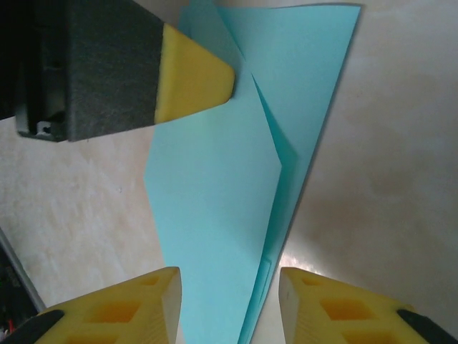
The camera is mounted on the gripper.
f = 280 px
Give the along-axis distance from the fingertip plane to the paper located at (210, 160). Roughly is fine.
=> Roughly 6 cm.
